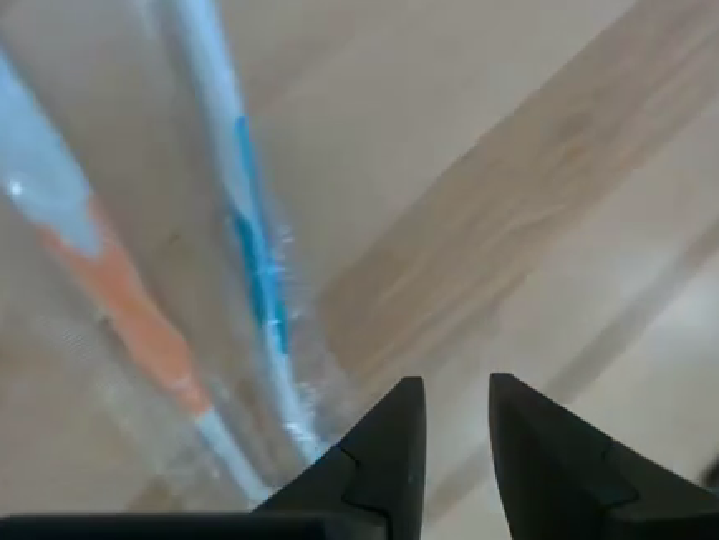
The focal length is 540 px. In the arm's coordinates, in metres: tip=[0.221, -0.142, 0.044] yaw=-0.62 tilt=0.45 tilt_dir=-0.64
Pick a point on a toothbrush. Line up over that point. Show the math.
Toothbrush: at (37, 173)
Where the gripper would land: (366, 295)
Gap right in the image: about -0.072 m
Gap up in the image: about 0.041 m
Image right, in the arm's axes = (cos(yaw), sin(yaw)) = (cos(-0.62), sin(-0.62)) = (0.814, -0.581)
Image up, in the arm's axes = (-sin(yaw), cos(yaw)) = (0.581, 0.814)
Move = gap right * image right + gap up * image up = -0.072 * (0.814, -0.581) + 0.041 * (0.581, 0.814) = (-0.035, 0.075) m
Target = tip + move = (0.221, -0.142) + (-0.035, 0.075) = (0.186, -0.067) m
Distance to move = sqrt((-0.035)^2 + 0.075^2) = 0.083 m
Already lined up (within 0.02 m)? 0.083 >= 0.02, so no
